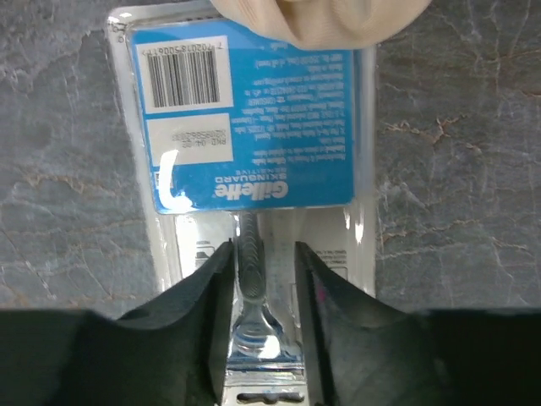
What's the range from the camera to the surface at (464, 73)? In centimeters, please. It's roughly 12.9 centimeters from the lens.
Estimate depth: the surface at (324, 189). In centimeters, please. Approximately 12.1 centimeters.
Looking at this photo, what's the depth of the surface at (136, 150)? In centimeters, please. Roughly 14.9 centimeters.
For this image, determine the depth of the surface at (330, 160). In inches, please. Roughly 4.7 inches from the viewpoint.
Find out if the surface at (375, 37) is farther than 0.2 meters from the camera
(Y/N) N
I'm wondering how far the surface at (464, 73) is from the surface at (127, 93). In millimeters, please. Somewhere around 140 millimeters.
